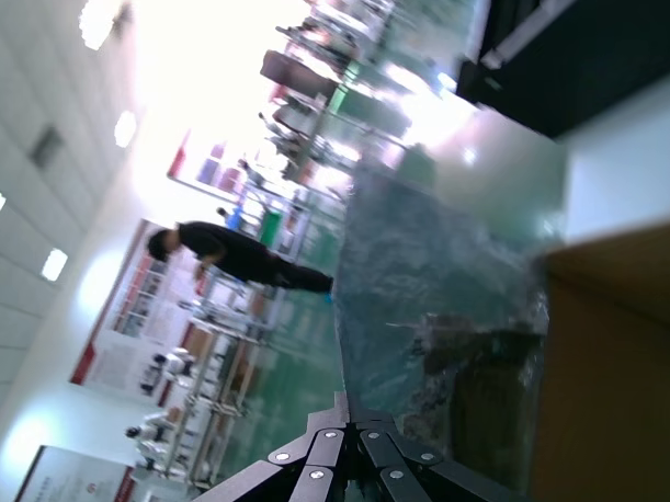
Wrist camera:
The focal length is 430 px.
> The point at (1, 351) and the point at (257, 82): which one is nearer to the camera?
the point at (1, 351)
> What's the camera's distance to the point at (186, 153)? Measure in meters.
about 7.69 m
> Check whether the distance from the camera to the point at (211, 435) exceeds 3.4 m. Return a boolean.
true
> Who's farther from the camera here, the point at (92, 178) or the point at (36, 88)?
the point at (92, 178)
